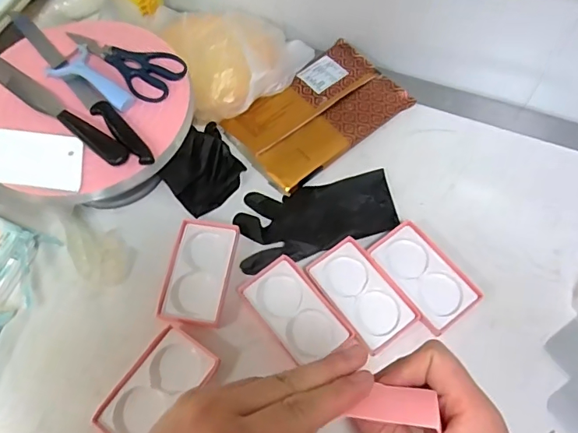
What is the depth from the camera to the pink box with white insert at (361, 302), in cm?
65.7
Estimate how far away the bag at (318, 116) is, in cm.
78.5
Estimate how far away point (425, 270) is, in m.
0.663
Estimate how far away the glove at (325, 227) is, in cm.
71.9
